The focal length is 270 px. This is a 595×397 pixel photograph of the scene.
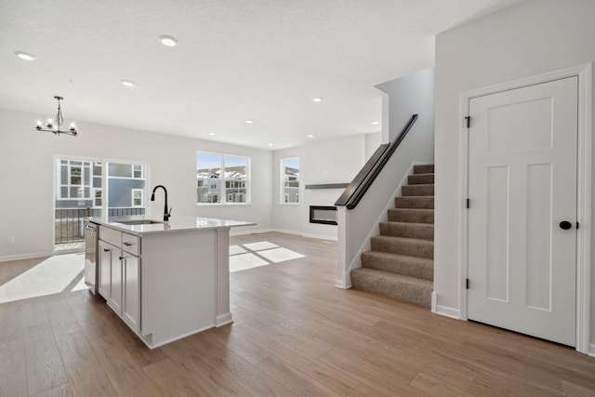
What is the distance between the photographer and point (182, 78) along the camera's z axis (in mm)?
3586

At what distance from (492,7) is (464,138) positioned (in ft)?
3.53

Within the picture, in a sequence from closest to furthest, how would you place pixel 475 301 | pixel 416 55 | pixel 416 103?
pixel 475 301 → pixel 416 55 → pixel 416 103

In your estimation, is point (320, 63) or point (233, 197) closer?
point (320, 63)

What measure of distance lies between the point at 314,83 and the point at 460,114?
1967 millimetres

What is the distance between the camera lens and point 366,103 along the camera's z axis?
15.2 feet

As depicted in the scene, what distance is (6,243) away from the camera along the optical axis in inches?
192

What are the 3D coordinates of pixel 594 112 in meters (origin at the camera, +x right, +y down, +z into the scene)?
(2.12, -0.62, 1.95)

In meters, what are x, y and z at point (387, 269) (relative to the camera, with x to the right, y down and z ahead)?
(1.13, 0.89, 3.43)

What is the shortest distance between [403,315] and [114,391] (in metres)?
2.35

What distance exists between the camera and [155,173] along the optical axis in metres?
6.50

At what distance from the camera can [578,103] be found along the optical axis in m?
2.02

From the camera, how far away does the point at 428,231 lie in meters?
3.53

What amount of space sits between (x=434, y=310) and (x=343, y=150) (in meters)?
5.10

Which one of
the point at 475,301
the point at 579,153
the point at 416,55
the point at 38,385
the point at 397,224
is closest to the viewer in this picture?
the point at 38,385

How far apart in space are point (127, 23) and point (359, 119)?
165 inches

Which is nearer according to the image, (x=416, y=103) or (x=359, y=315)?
(x=359, y=315)

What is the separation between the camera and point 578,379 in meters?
1.70

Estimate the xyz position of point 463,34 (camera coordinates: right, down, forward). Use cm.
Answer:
(155, -153, 256)

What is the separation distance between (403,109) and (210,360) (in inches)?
178

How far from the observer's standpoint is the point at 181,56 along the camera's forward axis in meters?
3.03

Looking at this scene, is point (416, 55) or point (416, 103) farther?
point (416, 103)

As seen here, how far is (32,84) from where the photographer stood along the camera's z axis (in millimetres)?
3734
